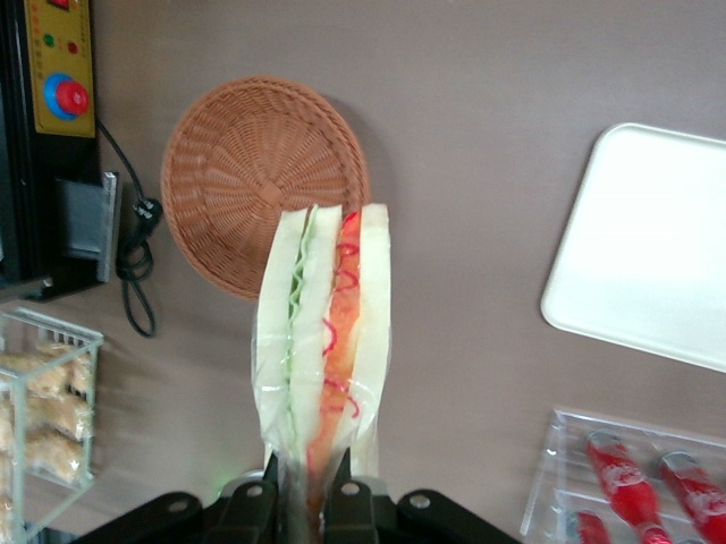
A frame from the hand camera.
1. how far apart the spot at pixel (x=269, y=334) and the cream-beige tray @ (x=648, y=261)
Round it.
54 cm
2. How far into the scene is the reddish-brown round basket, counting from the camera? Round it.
61 cm
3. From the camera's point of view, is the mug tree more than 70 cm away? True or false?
No mug tree in view
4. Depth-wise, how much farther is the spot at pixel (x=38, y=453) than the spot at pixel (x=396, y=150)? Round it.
16 cm
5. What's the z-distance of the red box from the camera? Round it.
Not in the image
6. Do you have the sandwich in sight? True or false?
True
